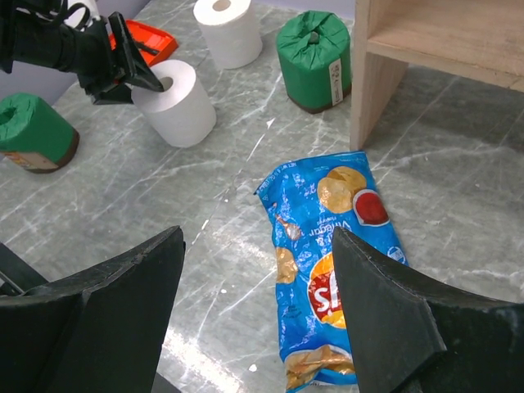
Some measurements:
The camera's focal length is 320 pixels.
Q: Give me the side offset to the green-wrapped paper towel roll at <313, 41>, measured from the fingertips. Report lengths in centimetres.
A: Approximately 7.0 cm right.
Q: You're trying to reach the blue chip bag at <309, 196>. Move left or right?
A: Should be right.
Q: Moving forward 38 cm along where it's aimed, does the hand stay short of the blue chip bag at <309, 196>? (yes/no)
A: No.
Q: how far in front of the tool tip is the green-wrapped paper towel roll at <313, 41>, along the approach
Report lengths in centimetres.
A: 39.8 cm in the pointing direction.
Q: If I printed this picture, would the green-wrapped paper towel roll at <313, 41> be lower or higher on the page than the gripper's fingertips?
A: In the picture, the green-wrapped paper towel roll at <313, 41> appears higher than the gripper's fingertips.
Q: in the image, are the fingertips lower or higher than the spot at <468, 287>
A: The fingertips are higher in the image.
